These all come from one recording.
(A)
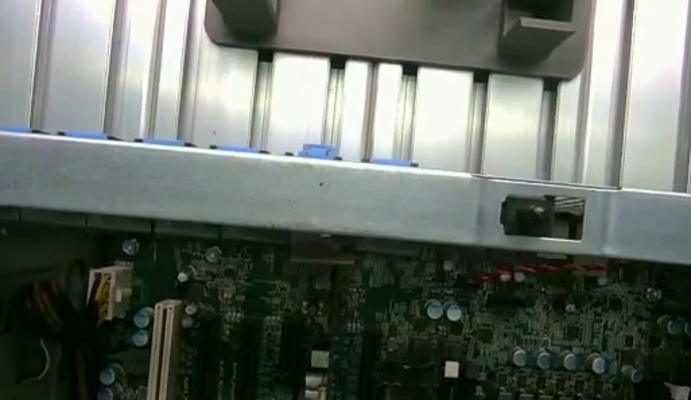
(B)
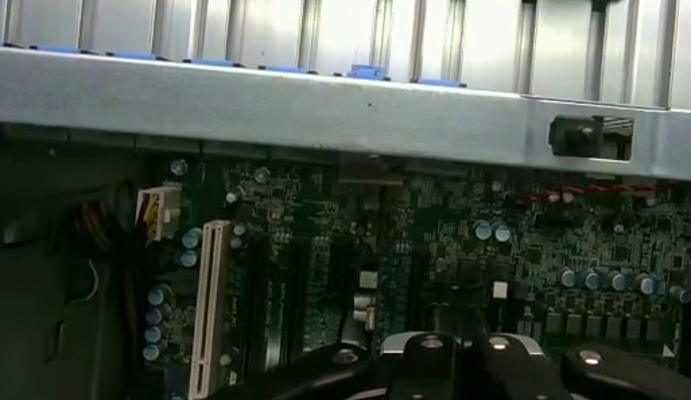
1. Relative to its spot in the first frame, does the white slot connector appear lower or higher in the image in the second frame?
higher
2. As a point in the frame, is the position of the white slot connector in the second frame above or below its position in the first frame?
above
